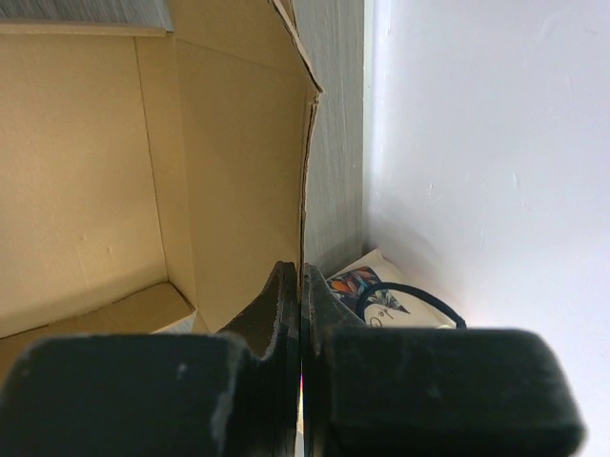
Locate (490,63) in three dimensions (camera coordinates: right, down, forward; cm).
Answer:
(20.3, -18.4, 40.7)

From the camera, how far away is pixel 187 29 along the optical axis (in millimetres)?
226

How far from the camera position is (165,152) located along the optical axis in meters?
0.309

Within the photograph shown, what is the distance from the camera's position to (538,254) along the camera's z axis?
486 mm

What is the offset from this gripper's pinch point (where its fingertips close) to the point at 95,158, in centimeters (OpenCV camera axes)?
(-17.4, -7.9, 16.3)

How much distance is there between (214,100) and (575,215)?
420mm

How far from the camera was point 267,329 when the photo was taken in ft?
0.274

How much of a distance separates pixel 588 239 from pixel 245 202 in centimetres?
41.8

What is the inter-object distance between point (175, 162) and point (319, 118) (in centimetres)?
24.0

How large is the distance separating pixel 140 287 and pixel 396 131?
1.346 feet

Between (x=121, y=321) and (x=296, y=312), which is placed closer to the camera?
(x=296, y=312)

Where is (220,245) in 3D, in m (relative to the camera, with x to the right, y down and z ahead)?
(-0.060, 0.010, 0.264)

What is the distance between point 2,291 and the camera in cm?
31.0

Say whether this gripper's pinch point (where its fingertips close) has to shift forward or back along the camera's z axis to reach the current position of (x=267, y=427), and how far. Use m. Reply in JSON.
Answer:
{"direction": "back", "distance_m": 0.091}

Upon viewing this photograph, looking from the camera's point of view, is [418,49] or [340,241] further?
[340,241]

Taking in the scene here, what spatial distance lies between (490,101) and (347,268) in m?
0.384

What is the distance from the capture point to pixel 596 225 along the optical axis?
41.2cm

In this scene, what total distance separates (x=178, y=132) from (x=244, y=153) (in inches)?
3.89

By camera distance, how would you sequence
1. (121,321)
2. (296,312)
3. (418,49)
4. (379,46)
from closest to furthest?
1. (296,312)
2. (121,321)
3. (418,49)
4. (379,46)

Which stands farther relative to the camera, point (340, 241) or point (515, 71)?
point (340, 241)

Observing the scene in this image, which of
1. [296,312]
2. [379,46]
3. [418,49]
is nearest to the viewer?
[296,312]

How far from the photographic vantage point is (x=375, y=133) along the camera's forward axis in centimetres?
58.6

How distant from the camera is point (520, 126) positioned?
41.8 cm

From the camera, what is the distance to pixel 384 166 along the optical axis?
61.9 centimetres

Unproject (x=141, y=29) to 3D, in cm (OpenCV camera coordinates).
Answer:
(-12.2, -14.9, 27.4)

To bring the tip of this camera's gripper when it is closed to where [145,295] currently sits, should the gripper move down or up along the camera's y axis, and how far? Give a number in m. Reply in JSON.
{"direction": "down", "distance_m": 0.049}

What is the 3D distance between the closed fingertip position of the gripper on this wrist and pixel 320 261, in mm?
505
